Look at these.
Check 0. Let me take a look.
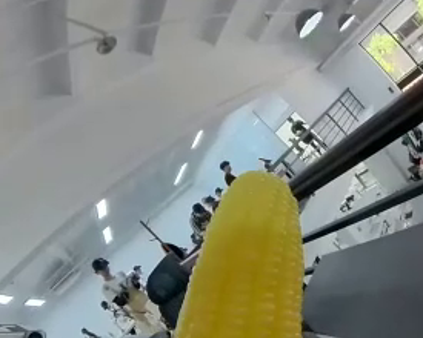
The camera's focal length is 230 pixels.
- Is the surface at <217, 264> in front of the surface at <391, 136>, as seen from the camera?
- Yes
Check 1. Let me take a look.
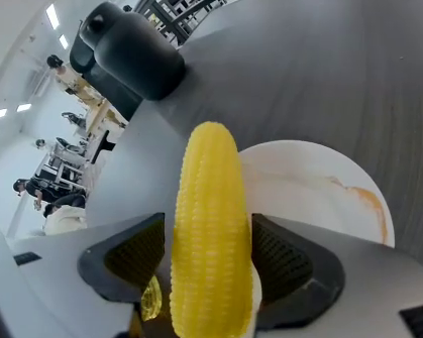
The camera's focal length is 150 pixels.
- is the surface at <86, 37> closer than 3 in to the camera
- No
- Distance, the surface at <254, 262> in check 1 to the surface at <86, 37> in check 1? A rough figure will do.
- 15 in
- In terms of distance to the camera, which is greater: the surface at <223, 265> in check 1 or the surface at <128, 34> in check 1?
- The surface at <128, 34> in check 1
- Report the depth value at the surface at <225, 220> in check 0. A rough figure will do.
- 4 in
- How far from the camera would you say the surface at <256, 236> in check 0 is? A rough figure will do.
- 4 in
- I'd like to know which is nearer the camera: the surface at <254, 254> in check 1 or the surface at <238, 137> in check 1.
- The surface at <254, 254> in check 1
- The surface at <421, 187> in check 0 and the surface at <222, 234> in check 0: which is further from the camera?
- The surface at <421, 187> in check 0
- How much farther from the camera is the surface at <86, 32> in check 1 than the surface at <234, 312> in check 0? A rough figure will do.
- 3 in
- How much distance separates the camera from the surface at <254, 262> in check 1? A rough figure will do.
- 4 in
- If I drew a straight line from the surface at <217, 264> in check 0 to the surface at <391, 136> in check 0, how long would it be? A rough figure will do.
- 21 in
